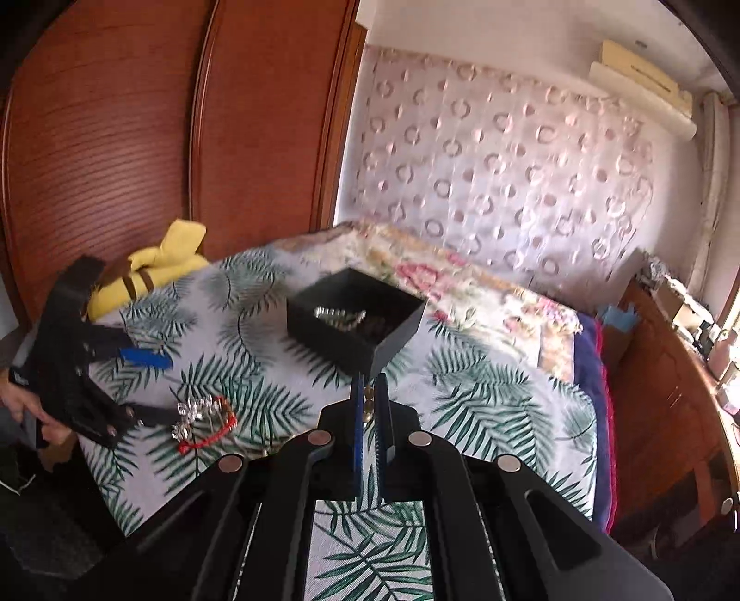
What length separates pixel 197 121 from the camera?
643 mm

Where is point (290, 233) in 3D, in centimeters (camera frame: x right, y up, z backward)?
(-39.3, 39.6, -136.1)

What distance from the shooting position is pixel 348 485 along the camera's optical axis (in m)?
0.067

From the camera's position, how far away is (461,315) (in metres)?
1.011

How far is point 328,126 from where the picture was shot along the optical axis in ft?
3.876

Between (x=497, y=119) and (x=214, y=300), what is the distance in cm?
205.7

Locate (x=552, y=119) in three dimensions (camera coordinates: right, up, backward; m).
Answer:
(1.240, 1.303, -1.280)

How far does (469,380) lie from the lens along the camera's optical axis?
339mm

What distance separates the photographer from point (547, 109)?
1.264 meters

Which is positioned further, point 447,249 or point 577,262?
point 447,249

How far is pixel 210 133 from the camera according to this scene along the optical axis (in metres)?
0.722

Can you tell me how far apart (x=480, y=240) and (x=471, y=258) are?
163mm

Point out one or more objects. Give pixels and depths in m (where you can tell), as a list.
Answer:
- yellow plush toy (157, 264): 0.578 m
- wooden wardrobe (139, 139)
- box (356, 319): 0.373 m

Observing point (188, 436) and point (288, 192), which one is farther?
point (288, 192)

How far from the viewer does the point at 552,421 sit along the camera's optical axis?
0.288m

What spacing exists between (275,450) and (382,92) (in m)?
2.434

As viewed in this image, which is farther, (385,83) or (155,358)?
(385,83)

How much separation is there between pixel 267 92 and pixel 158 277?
2.655 feet
